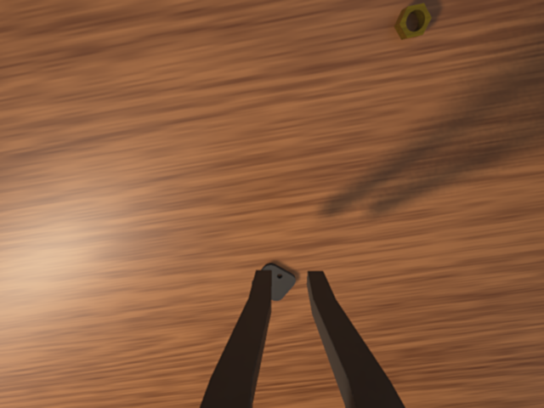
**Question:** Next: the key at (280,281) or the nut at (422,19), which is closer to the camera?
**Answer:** The nut.

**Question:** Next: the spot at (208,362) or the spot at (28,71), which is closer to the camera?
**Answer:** The spot at (28,71).

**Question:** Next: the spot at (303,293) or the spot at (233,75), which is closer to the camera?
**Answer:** The spot at (233,75).

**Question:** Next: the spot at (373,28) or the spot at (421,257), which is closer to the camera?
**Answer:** The spot at (373,28).

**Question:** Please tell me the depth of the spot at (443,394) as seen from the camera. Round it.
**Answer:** 10 in.

